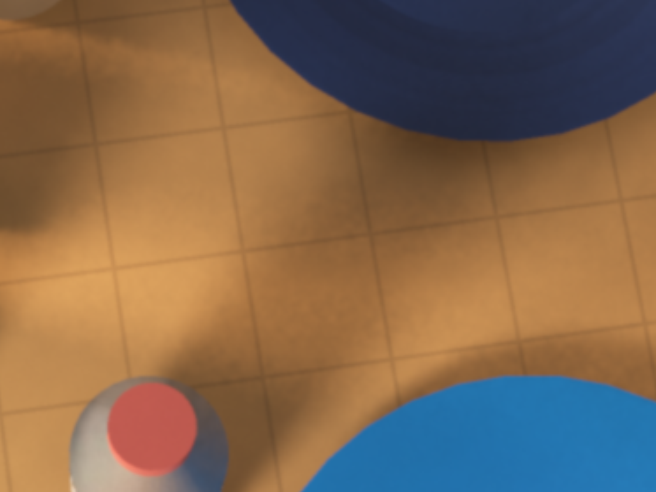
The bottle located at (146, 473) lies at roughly 32.1 inches from the camera.
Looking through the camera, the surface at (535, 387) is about 39.4 inches away.
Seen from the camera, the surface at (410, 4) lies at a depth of 41.3 inches.
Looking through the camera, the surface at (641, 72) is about 40.9 inches away.
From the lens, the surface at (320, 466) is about 39.4 inches away.
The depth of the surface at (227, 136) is 40.6 inches.
